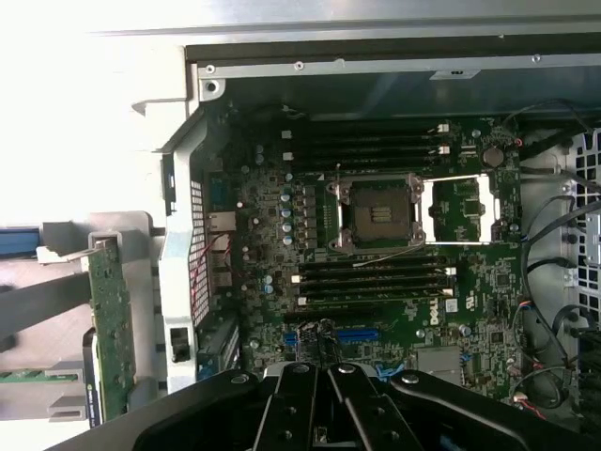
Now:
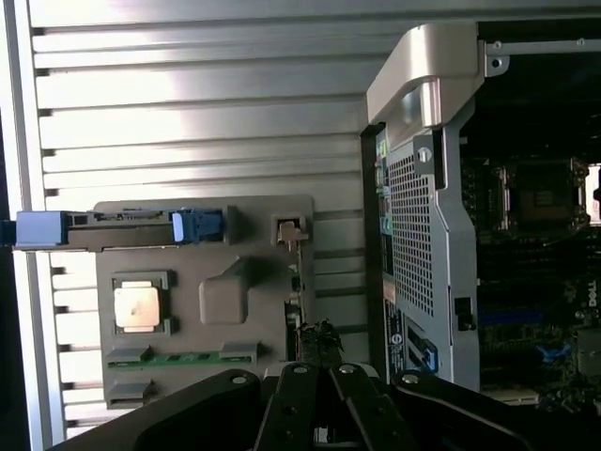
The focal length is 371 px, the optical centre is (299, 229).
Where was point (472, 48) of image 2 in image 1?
[181, 72]
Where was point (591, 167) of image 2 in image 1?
[425, 183]
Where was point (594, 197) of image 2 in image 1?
[430, 214]
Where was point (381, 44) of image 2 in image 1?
hidden
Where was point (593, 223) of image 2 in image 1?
[428, 240]
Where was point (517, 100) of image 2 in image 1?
[349, 114]
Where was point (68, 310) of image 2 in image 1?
out of view
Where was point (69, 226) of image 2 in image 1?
out of view
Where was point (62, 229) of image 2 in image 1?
out of view
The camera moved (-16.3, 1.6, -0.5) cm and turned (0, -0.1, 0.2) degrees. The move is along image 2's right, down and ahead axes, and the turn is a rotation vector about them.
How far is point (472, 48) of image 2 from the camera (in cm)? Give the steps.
Same point in image 1: (181, 72)
Lens distortion: small
With the camera's turn undone = (181, 72) rotated by (0, 0.1, -0.2) degrees = (181, 72)
Shift in x = 181 - 472 = -291 px
Pixels from centre = 181 - 299 = -118 px
Depth = (focal length · move right - pixels from centre · move ahead) / shift = (371 · (-16.3) - (-118) · (-0.5)) / (-291) = (-6047.3 - 59) / (-291) = -6106.3 / (-291) = 21.0 cm
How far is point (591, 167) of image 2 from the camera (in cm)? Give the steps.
Same point in image 1: (425, 183)
Lens distortion: small
With the camera's turn undone = (425, 183) rotated by (0, 0.1, -0.2) degrees = (426, 183)
Shift in x = 426 - 591 = -165 px
Pixels from centre = 426 - 299 = 127 px
Depth = (focal length · move right - pixels from centre · move ahead) / shift = (371 · (-16.3) - 127 · (-0.5)) / (-165) = (-6047.3 - (-63.5)) / (-165) = -5983.8 / (-165) = 36.3 cm
